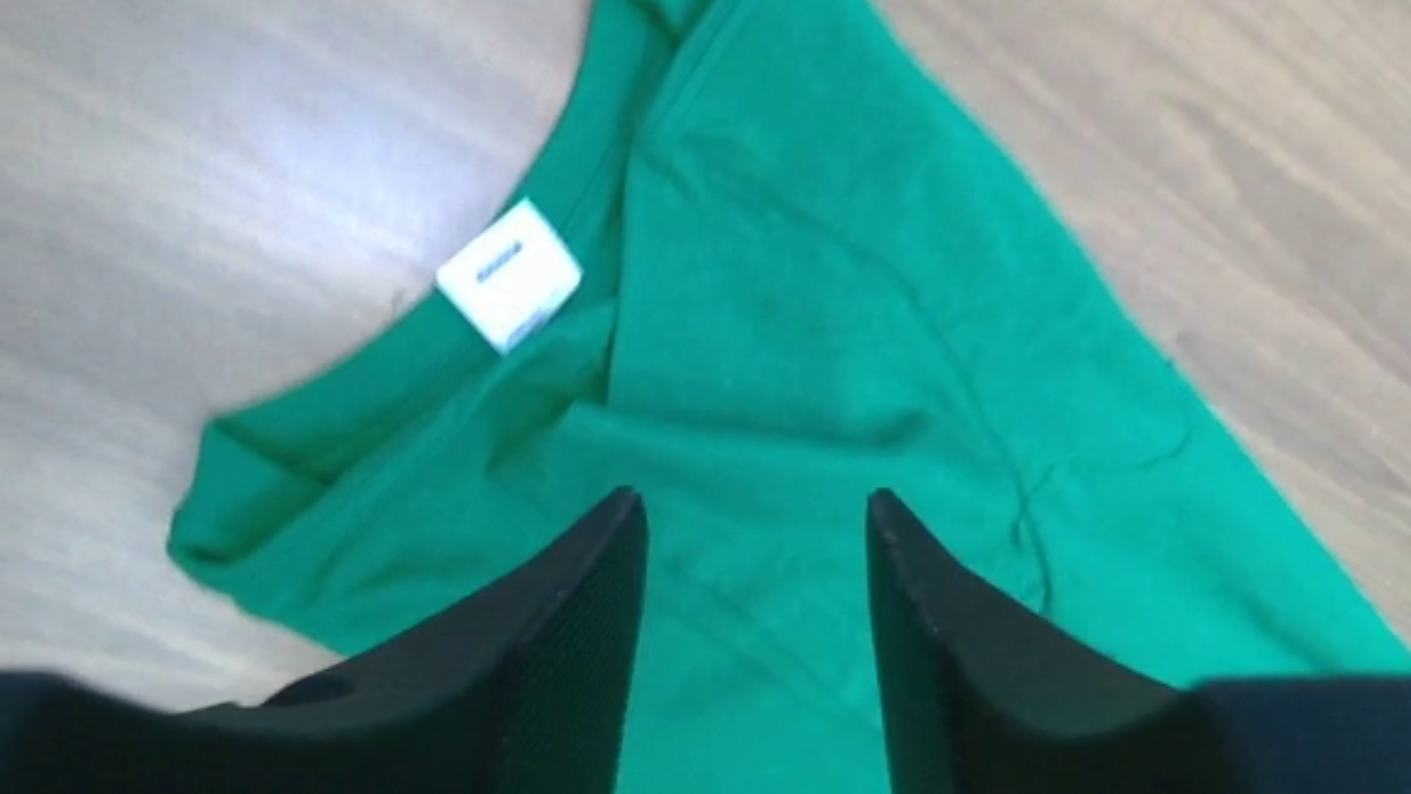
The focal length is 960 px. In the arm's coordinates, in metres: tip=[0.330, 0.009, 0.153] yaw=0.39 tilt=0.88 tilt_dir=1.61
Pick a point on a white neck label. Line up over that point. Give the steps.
White neck label: pixel (510, 287)
Where the gripper would land: (588, 430)
Gap right in the image ~ -0.020 m
Gap up in the image ~ 0.040 m
Image right, in the arm's axes = (cos(yaw), sin(yaw)) = (cos(0.39), sin(0.39)) = (0.925, 0.380)
Image up, in the arm's axes = (-sin(yaw), cos(yaw)) = (-0.380, 0.925)
Move = gap right * image right + gap up * image up = -0.020 * (0.925, 0.380) + 0.040 * (-0.380, 0.925) = (-0.034, 0.029) m
Target = tip + move = (0.330, 0.009) + (-0.034, 0.029) = (0.296, 0.038) m
Length of the move = sqrt((-0.034)**2 + 0.029**2) = 0.045 m
Lined up to begin with (within 0.02 m)? 0.045 >= 0.02, so no
